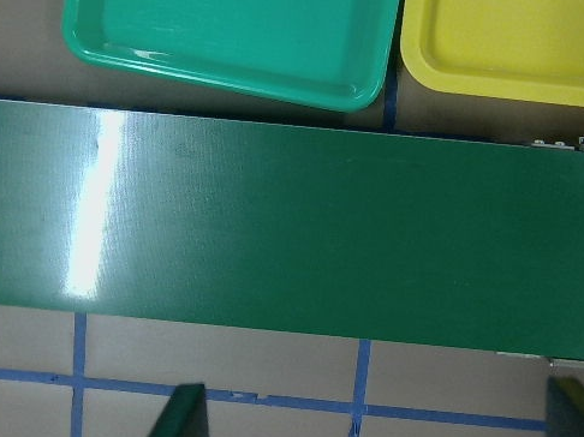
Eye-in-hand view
Which direction and how far sideways to align the fingertips with the yellow tray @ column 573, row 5 in inches? Roughly is fine. Say it as you would aloud.
right seven inches

Along the approach axis only, how far from the fingertips to the yellow tray in inches? Roughly is fine. Say it as you would aloud.
twelve inches

In the tool frame, what's the up/down move from the current aim to the yellow tray in inches? Roughly is fine. Say it as you would aloud.
up seven inches

